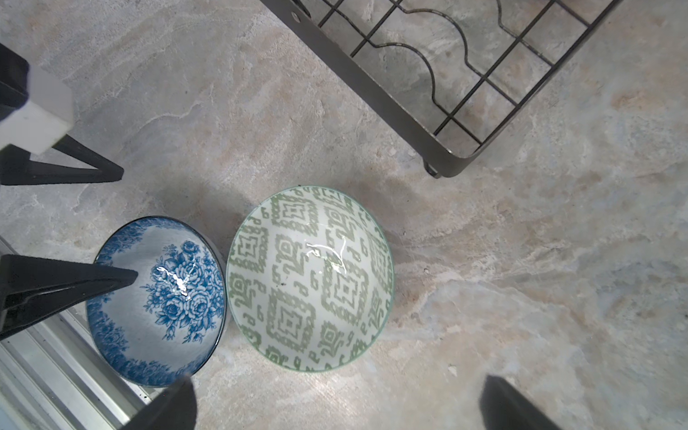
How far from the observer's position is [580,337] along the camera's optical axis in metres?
0.228

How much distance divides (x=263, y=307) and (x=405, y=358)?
0.121m

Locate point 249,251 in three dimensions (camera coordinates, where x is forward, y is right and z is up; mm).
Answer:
(229, -72, -26)

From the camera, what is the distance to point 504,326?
23.6cm

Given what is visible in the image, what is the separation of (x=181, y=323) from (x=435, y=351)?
21.7 cm

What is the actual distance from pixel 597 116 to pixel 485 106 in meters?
0.082

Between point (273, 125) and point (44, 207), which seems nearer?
point (273, 125)

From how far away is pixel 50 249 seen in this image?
0.307m

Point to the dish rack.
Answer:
(374,94)

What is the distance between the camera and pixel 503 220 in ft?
0.795

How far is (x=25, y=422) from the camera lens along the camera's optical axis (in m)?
0.293

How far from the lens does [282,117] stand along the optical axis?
0.912 ft

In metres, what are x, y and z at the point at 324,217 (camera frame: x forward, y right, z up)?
(0.243, -0.016, -0.002)

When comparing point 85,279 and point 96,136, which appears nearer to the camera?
point 85,279

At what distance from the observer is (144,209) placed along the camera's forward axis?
29.3 centimetres

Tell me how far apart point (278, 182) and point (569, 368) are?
10.62 inches

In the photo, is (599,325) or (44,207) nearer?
(599,325)

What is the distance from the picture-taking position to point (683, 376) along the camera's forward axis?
216 millimetres
